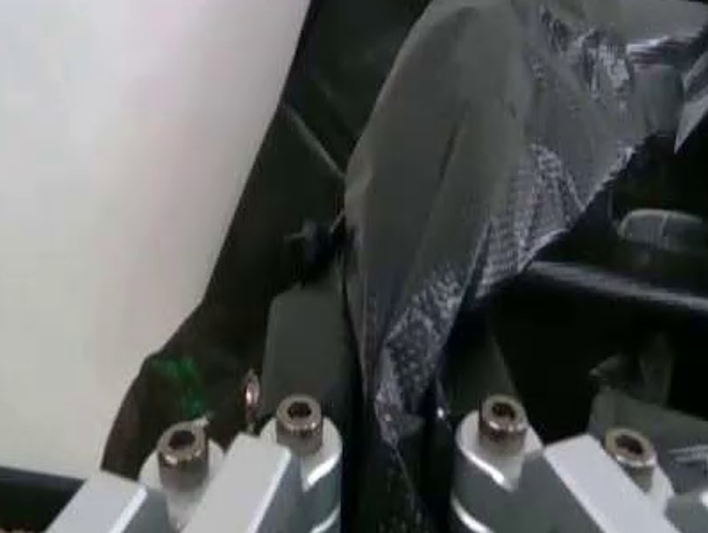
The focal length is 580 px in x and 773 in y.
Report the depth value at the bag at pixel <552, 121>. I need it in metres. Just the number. 0.116
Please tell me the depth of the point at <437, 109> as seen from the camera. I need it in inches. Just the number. 4.5
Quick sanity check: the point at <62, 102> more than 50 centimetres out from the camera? no
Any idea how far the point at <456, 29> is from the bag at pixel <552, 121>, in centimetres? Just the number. 2.5
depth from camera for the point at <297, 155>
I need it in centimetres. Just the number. 35.5
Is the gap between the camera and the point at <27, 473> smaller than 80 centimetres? yes
